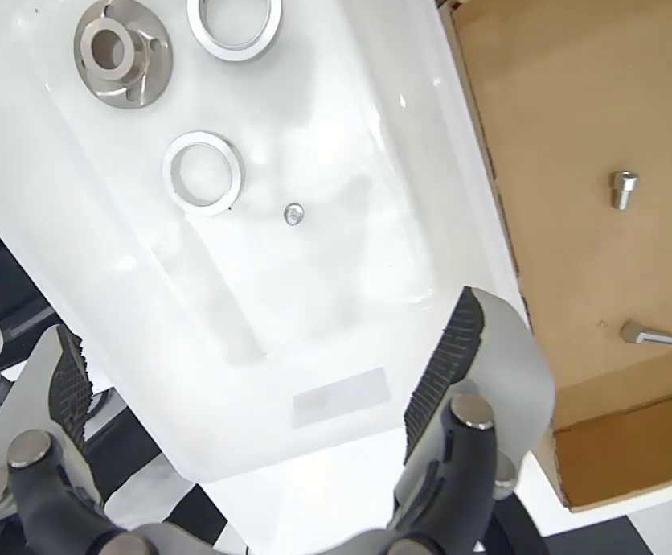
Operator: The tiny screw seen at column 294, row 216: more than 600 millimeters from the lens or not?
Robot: no
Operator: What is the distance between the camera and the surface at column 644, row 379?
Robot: approx. 309 millimeters
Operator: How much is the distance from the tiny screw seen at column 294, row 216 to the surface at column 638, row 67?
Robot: approx. 211 millimeters
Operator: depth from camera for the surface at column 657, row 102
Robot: approx. 238 millimeters
